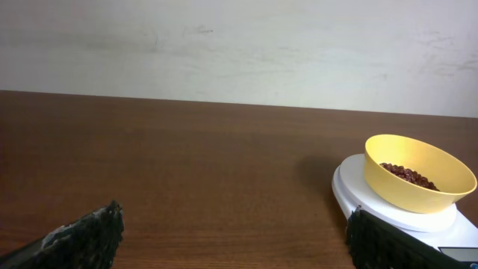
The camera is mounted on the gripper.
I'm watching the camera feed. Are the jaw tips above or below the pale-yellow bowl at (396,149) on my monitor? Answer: below
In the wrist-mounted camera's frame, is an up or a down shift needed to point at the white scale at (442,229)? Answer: down
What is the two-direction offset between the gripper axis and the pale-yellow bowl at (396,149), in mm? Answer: right by 230, down by 103
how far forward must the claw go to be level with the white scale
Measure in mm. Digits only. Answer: 132
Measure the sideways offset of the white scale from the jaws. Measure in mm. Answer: right by 237
